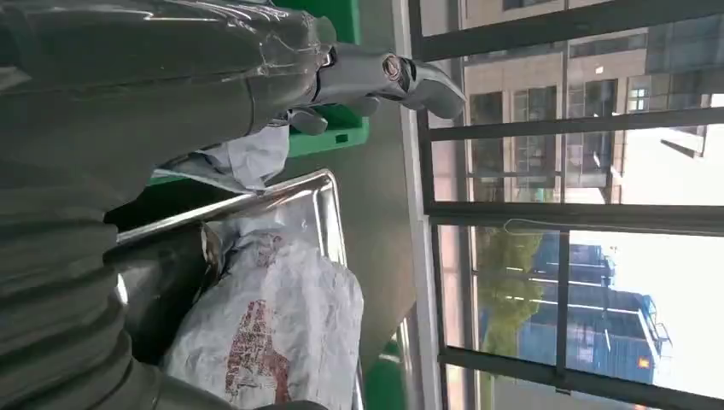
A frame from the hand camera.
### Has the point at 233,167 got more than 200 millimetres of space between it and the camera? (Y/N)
N.

